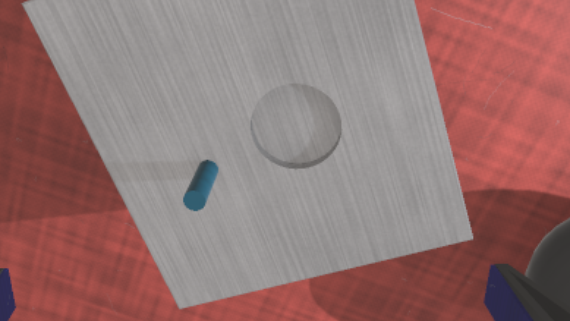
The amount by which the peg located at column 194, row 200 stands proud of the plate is 1.8 centimeters.
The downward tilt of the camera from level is 65°.
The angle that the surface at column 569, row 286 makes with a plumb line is 26°.
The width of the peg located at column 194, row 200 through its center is 0.6 centimeters.
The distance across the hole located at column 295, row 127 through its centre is 2.4 centimeters.
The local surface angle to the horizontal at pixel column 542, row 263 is 87°.
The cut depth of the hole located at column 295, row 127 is 0.4 centimeters.
